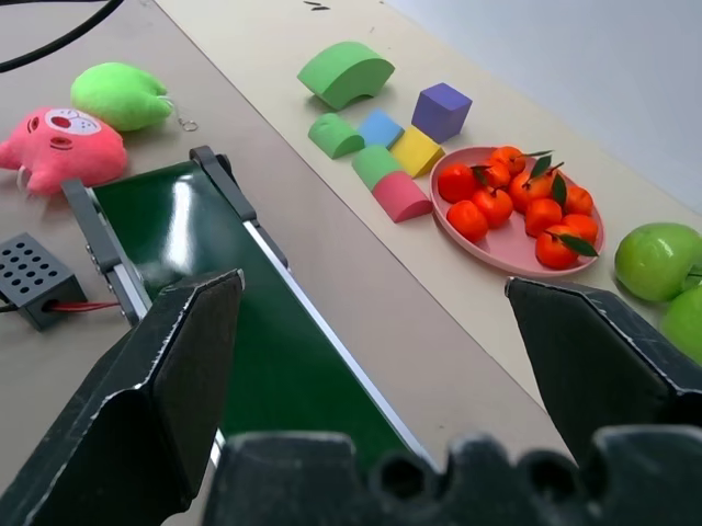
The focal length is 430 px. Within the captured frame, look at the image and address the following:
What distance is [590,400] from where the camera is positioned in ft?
0.237

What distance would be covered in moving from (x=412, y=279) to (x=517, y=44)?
0.446 m

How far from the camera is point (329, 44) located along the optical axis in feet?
2.171

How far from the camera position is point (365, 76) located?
1.771 feet

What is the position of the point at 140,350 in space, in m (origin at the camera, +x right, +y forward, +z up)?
(-0.029, 0.062, -0.013)

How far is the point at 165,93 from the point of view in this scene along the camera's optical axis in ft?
1.604

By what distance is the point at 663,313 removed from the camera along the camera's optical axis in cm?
39.1

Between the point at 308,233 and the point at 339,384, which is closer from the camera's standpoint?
the point at 339,384

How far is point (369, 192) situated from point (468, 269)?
130mm

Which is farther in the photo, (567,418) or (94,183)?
(94,183)

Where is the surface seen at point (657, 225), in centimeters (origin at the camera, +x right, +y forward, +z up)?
(27.9, 38.5, 3.2)

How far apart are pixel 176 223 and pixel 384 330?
0.176 meters

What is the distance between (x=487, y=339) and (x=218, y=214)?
0.764 feet

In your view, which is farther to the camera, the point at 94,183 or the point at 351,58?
the point at 351,58

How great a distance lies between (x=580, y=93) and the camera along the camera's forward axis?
0.576 meters

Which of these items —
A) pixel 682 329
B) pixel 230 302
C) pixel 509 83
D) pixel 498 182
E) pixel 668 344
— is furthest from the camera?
pixel 509 83

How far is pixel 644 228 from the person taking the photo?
0.390 m

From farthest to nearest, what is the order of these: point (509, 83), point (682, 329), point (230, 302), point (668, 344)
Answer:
point (509, 83)
point (682, 329)
point (230, 302)
point (668, 344)

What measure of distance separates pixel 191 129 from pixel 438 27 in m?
0.476

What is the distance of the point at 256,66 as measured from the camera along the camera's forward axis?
1.930 ft

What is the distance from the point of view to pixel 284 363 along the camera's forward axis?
0.250 meters

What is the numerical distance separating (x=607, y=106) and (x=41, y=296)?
2.107ft

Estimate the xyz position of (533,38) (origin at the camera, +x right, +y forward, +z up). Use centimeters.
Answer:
(26.3, 60.1, 30.9)
